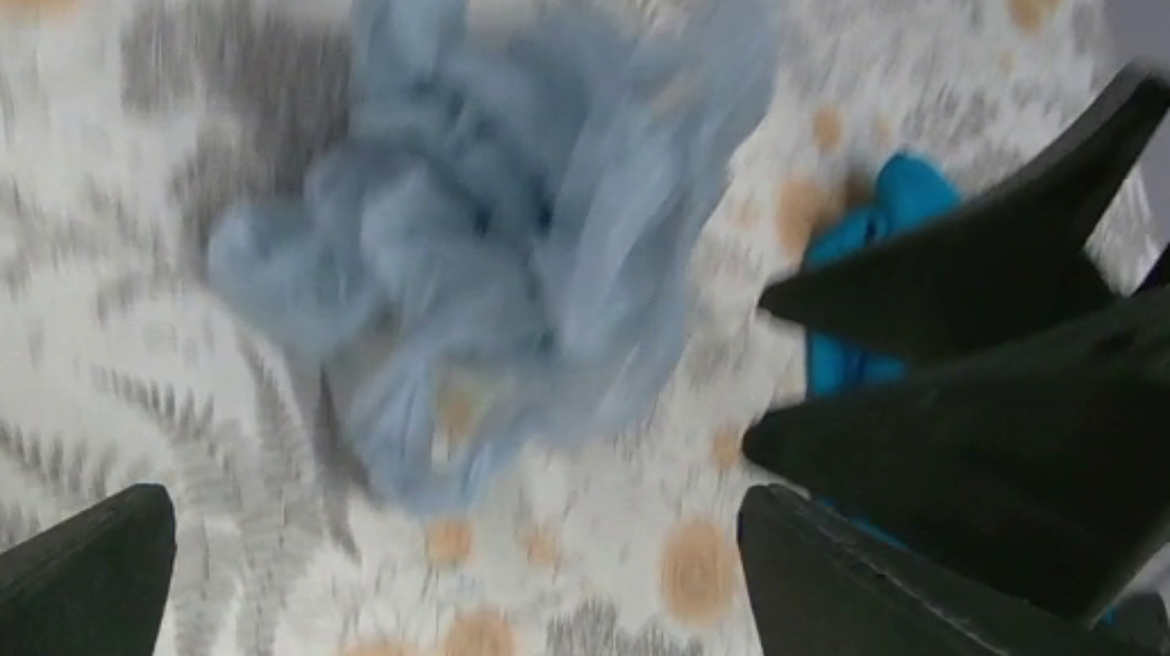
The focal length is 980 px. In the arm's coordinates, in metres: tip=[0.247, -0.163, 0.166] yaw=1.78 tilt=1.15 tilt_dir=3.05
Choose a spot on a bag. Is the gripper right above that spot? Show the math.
Bag: at (507, 248)
Where the gripper would land: (168, 519)
Gap right in the picture ≈ 0.063 m
Gap up in the picture ≈ 0.070 m
Picture right, in the arm's axes = (cos(yaw), sin(yaw)) = (cos(1.78), sin(1.78)) = (-0.208, 0.978)
Picture up, in the arm's axes = (-sin(yaw), cos(yaw)) = (-0.978, -0.208)
Move = gap right × picture right + gap up × picture up = 0.063 × (-0.208, 0.978) + 0.070 × (-0.978, -0.208) = (-0.082, 0.047) m
Target = tip + move = (0.247, -0.163) + (-0.082, 0.047) = (0.165, -0.116) m
Distance to move = √((-0.082)² + 0.047²) = 0.095 m
Lined up (within 0.02 m)? 0.095 ≥ 0.02, so no
